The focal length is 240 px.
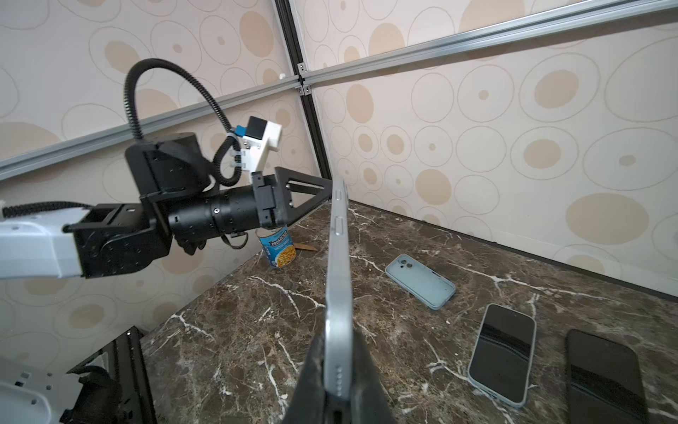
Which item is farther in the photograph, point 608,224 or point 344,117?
point 344,117

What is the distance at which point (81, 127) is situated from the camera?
1.596 ft

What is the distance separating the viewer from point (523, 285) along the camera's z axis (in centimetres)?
47.9

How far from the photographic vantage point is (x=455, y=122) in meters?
0.549

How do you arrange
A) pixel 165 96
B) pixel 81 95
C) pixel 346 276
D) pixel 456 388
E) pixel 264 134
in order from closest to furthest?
pixel 346 276 < pixel 264 134 < pixel 456 388 < pixel 81 95 < pixel 165 96

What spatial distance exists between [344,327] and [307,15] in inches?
32.83

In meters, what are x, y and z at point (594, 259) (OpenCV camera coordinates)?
(0.521, 0.094, 0.482)

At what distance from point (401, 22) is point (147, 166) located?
0.555m

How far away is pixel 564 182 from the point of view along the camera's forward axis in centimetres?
46.2

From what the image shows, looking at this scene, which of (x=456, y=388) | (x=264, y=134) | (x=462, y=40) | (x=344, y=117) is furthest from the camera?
(x=344, y=117)

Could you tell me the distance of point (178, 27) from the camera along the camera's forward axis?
1.843 feet

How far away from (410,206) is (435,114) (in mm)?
279

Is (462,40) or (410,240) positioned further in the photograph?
(410,240)

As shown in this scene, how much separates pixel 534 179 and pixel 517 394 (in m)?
0.377

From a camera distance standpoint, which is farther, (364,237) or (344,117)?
(344,117)

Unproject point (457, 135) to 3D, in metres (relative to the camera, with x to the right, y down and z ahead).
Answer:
(0.279, -0.164, 0.560)

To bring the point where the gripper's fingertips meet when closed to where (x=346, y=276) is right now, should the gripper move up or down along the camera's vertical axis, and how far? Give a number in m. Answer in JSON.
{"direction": "up", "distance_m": 0.028}

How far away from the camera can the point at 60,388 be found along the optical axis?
0.317 m

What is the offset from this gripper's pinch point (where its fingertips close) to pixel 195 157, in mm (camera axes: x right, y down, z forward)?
(-159, -105, 169)

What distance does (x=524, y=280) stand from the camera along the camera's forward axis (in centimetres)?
48.8

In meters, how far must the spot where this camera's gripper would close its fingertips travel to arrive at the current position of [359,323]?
0.434

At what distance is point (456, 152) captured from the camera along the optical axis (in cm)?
58.2

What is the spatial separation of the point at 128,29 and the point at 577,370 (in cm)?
99.9

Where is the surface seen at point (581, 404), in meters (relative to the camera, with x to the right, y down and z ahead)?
(0.324, 0.242, 0.316)

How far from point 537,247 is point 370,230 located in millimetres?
405

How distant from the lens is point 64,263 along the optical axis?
0.762 feet

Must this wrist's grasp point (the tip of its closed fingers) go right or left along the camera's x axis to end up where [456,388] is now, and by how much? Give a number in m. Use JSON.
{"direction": "right", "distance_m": 0.183}
